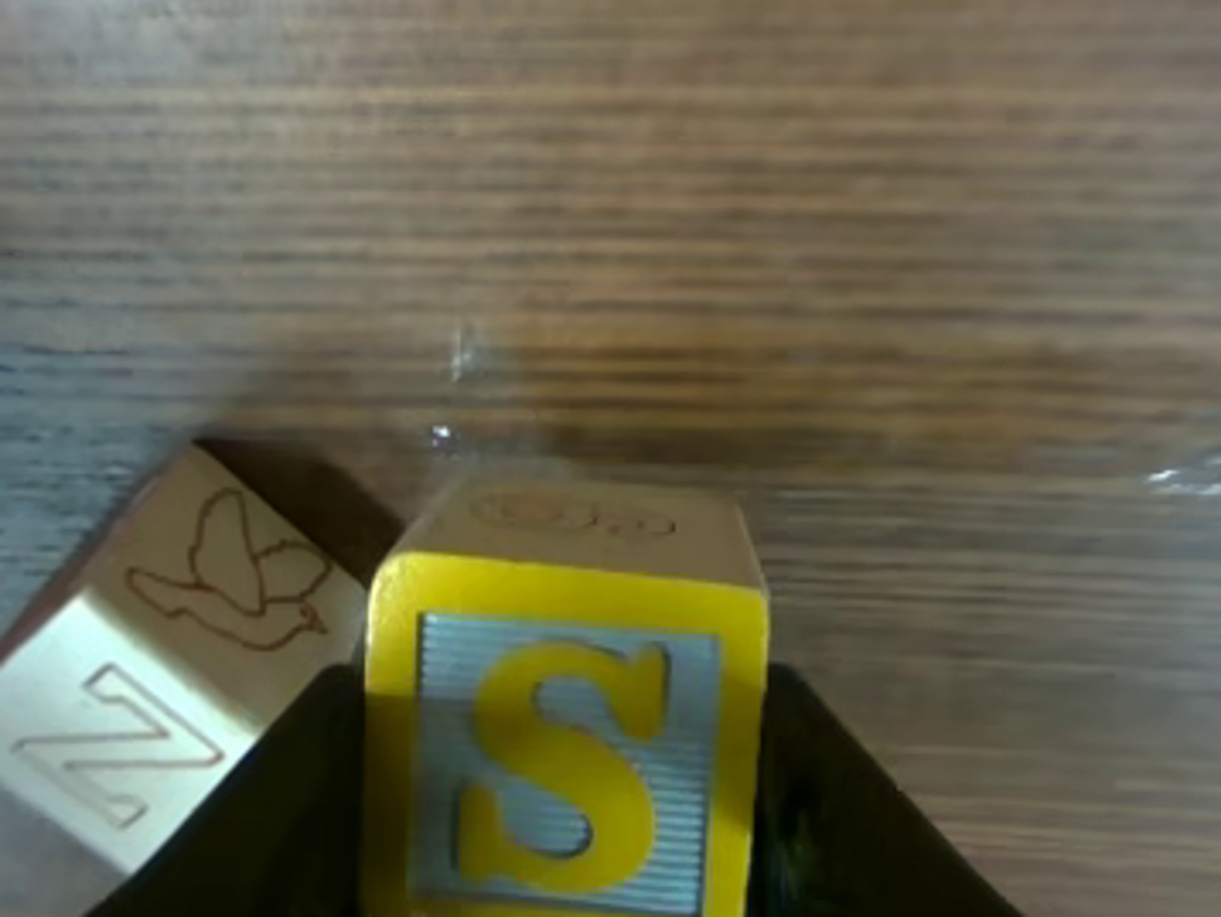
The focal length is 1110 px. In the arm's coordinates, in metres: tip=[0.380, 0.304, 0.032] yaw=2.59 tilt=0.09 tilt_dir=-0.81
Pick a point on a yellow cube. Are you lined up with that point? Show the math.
Yellow cube: at (564, 649)
Going straight down, the gripper lands at: (557, 716)
Gap right in the image ≈ 0.001 m
Gap up in the image ≈ 0.014 m
Image right, in the arm's axes = (cos(yaw), sin(yaw)) = (cos(2.59), sin(2.59)) = (-0.852, 0.524)
Image up, in the arm's axes = (-sin(yaw), cos(yaw)) = (-0.524, -0.852)
Move = gap right × image right + gap up × image up = 0.001 × (-0.852, 0.524) + 0.014 × (-0.524, -0.852) = (-0.008, -0.011) m
Target = tip + move = (0.380, 0.304) + (-0.008, -0.011) = (0.372, 0.293) m
Distance to move = √((-0.008)² + (-0.011)²) = 0.014 m
Lined up (within 0.02 m)? 0.014 < 0.02, so yes
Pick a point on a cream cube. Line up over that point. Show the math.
Cream cube: at (172, 639)
Going straight down, the gripper lands at: (557, 716)
Gap right in the image ≈ -0.040 m
Gap up in the image ≈ -0.005 m (as if seen from straight overhead; perspective puts the point's pixel above the landing spot)
Image right, in the arm's axes = (cos(yaw), sin(yaw)) = (cos(2.59), sin(2.59)) = (-0.852, 0.524)
Image up, in the arm's axes = (-sin(yaw), cos(yaw)) = (-0.524, -0.852)
Move = gap right × image right + gap up × image up = -0.040 × (-0.852, 0.524) + (-0.005) × (-0.524, -0.852) = (0.037, -0.017) m
Target = tip + move = (0.380, 0.304) + (0.037, -0.017) = (0.417, 0.287) m
Distance to move = √(0.037² + (-0.017)²) = 0.041 m
Lined up already (within 0.02 m)? 0.041 ≥ 0.02, so no
